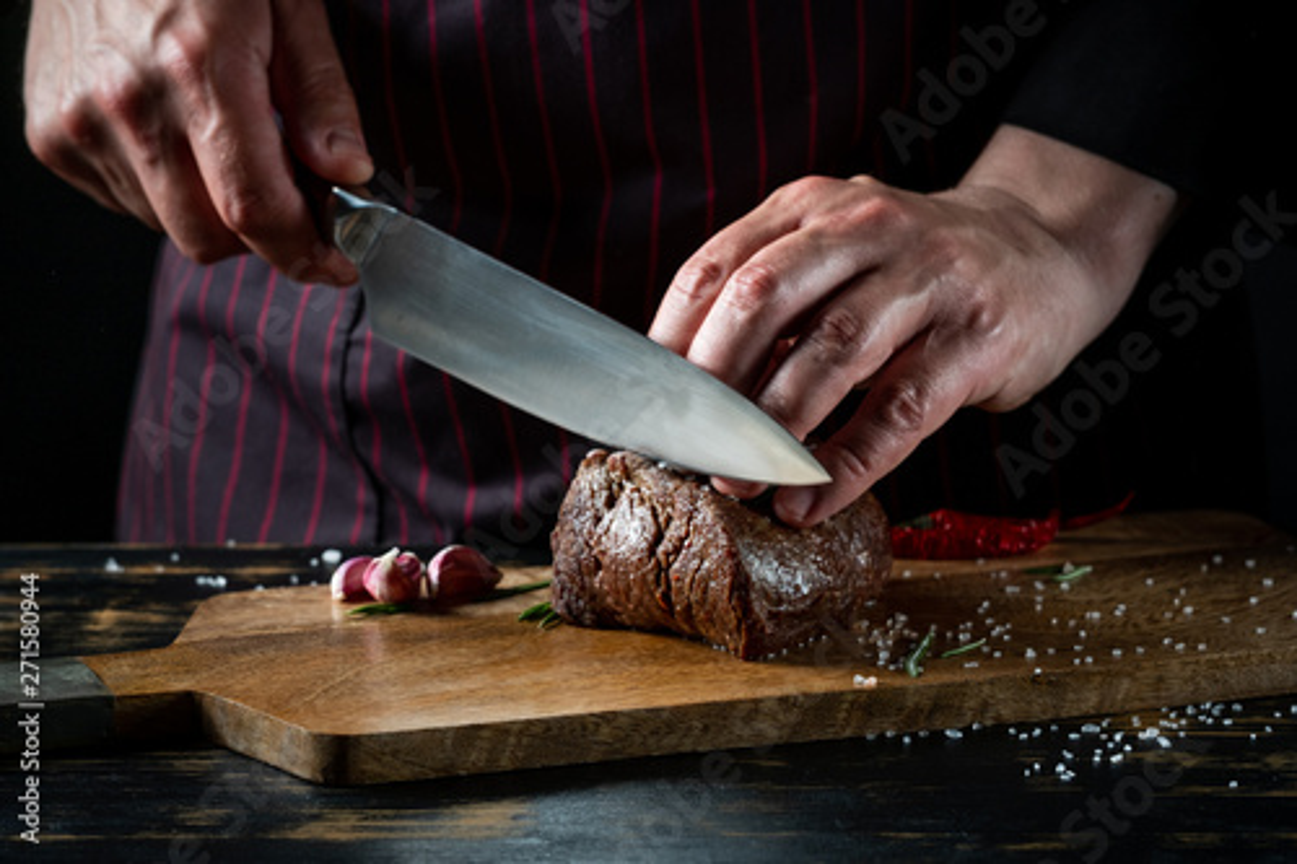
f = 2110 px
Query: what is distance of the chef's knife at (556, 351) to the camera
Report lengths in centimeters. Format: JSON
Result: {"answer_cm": 72.8}
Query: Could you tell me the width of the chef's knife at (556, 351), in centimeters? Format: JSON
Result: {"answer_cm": 4.0}
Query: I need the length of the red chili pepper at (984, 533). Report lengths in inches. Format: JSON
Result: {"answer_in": 3.7}
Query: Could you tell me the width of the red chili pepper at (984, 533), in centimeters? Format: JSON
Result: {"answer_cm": 1.6}
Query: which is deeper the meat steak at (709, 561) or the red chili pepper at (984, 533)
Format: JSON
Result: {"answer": "red chili pepper"}
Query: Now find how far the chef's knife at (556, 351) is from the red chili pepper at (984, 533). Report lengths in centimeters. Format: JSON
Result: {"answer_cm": 22.0}
